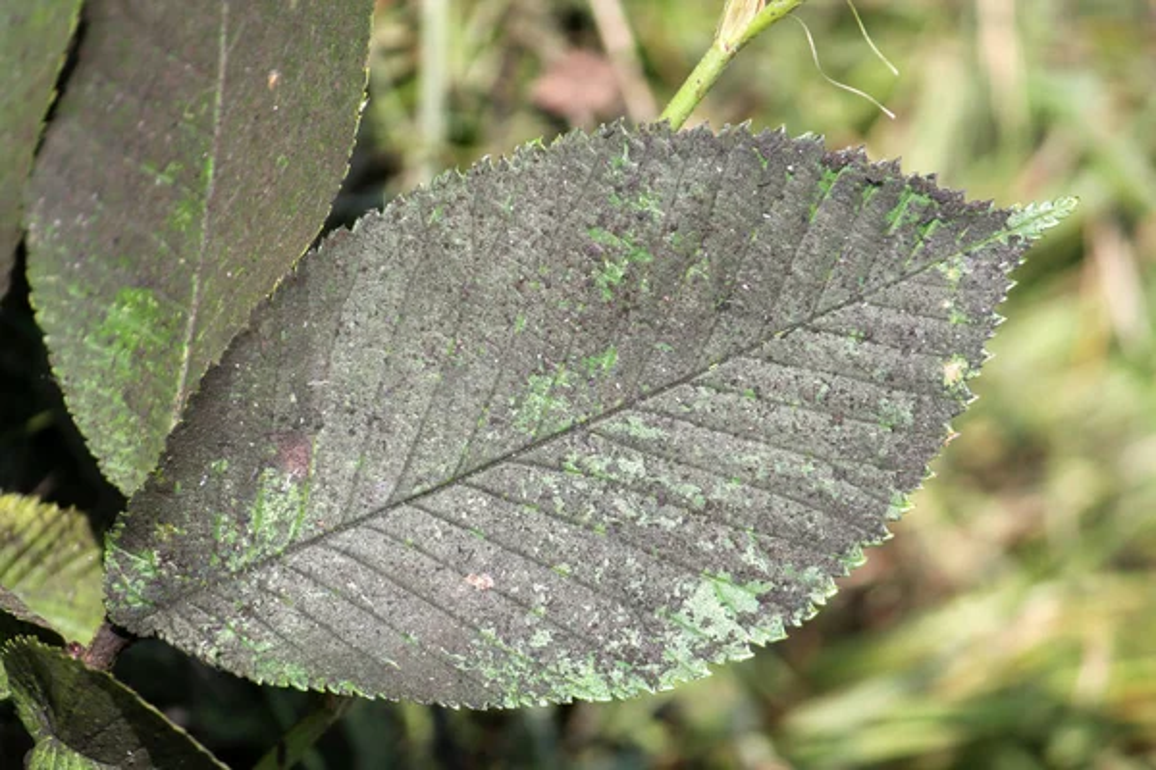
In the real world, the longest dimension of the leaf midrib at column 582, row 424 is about 9.4 cm.
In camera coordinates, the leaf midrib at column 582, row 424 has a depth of 19.0 cm.
